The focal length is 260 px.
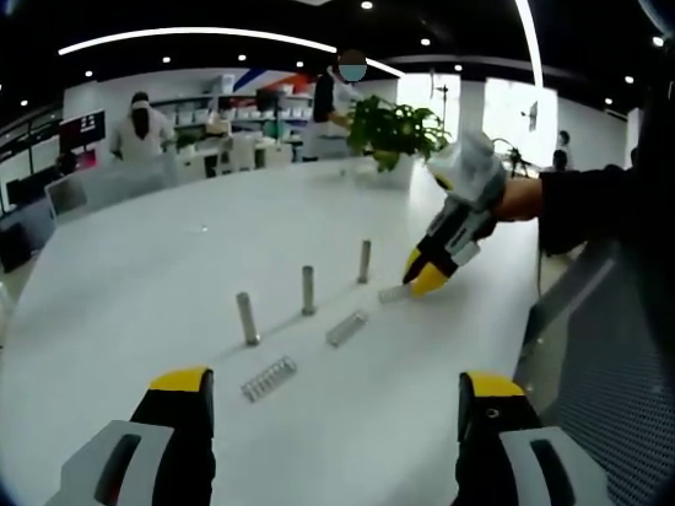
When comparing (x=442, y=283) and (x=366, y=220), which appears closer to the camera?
(x=442, y=283)

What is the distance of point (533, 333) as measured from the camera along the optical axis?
259mm

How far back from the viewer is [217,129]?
325.6 centimetres

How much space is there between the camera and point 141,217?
583 millimetres

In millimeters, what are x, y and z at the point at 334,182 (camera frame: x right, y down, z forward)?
(-12, -259, 933)

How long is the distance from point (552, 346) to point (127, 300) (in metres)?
0.544

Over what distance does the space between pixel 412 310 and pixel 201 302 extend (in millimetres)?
259

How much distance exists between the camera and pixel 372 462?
13.7 centimetres

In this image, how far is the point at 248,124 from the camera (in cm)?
415.9

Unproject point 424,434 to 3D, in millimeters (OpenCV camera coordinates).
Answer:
(65, 138, 155)

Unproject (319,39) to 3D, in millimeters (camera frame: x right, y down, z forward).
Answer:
(-353, -3872, 3562)

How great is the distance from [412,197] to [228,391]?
29.22 inches

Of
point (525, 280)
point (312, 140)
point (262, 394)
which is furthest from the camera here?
point (312, 140)

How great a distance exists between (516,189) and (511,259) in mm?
227

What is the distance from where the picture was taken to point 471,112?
12.819 feet

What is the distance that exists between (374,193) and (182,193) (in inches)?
27.14

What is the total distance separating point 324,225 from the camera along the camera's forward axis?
53.4 cm

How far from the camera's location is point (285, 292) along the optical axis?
320 mm

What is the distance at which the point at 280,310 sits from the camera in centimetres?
28.9

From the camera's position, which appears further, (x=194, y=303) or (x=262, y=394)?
(x=194, y=303)

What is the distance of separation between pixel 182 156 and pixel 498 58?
16.388 feet

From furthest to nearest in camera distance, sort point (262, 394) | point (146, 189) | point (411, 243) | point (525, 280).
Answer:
1. point (146, 189)
2. point (411, 243)
3. point (525, 280)
4. point (262, 394)

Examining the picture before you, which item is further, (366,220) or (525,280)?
(366,220)
